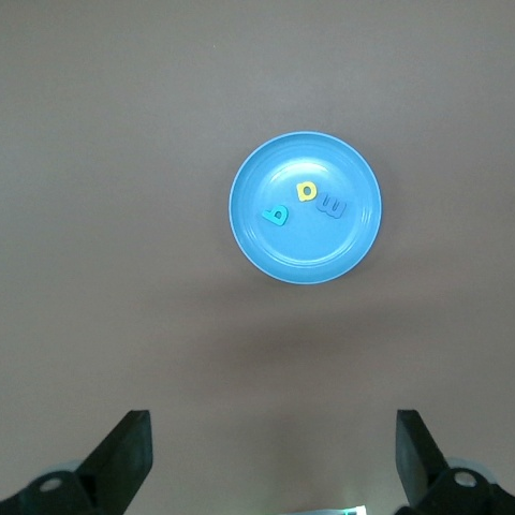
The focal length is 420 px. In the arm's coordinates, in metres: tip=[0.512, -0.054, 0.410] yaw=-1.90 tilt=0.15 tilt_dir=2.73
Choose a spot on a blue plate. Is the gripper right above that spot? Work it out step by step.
Blue plate: at (304, 197)
Where the gripper would land: (297, 237)
Error right in the image ≈ 0.009 m
Error up in the image ≈ 0.053 m
Image right, in the arm's axes = (cos(yaw), sin(yaw)) = (cos(-1.90), sin(-1.90)) = (-0.323, -0.946)
Image up, in the arm's axes = (-sin(yaw), cos(yaw)) = (0.946, -0.323)
Move = error right · image right + error up · image up = 0.009 · (-0.323, -0.946) + 0.053 · (0.946, -0.323) = (0.047, -0.026) m
New position = tip + move = (0.512, -0.054) + (0.047, -0.026) = (0.559, -0.080) m
Distance to move = √(0.047² + (-0.026)²) = 0.054 m
Lined up (within 0.02 m)? 0.054 ≥ 0.02, so no
